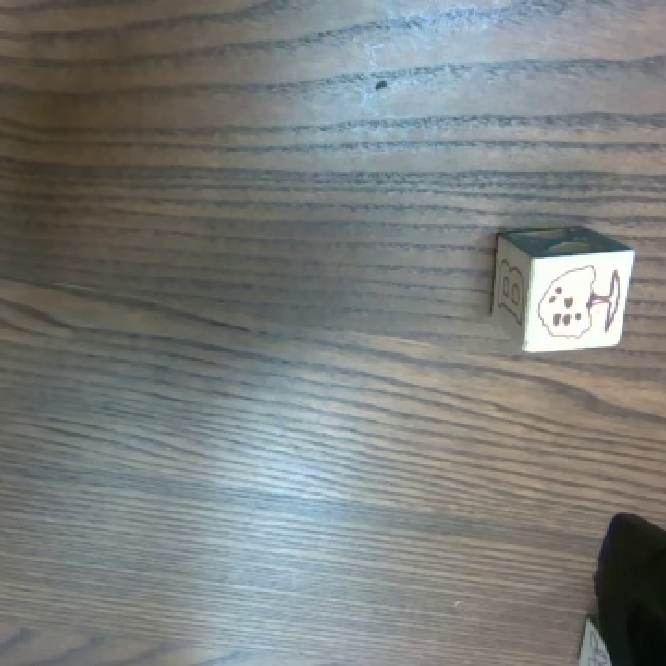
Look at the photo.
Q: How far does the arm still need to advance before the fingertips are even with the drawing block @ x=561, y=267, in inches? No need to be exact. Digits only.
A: 4
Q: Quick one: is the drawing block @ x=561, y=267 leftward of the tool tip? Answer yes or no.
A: No.
